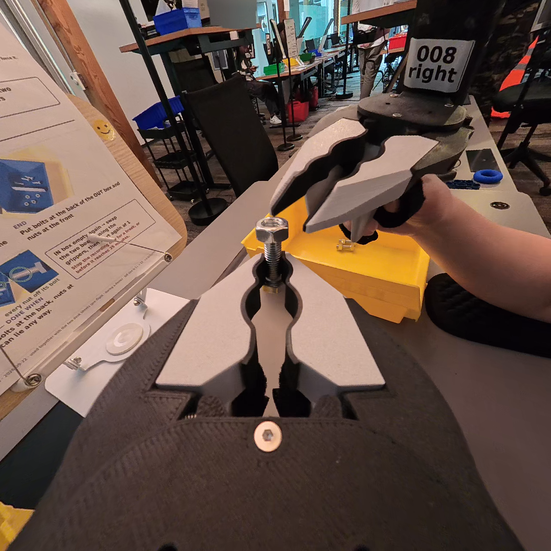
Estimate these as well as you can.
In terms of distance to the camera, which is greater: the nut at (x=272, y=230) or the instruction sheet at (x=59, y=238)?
Of the nut at (x=272, y=230) and the instruction sheet at (x=59, y=238), the one sitting further away is the instruction sheet.
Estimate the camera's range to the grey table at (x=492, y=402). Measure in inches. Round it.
From the viewpoint of this photo, the grey table at (x=492, y=402) is 11 inches away.
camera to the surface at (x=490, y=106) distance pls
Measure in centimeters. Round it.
The distance between the lens and the surface at (x=490, y=106) is 159 centimeters.
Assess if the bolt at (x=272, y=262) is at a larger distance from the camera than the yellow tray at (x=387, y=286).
no
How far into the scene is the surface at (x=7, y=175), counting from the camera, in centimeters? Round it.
Along the camera's viewing axis, the surface at (x=7, y=175) is 23 centimeters out.
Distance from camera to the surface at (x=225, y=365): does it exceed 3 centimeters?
yes
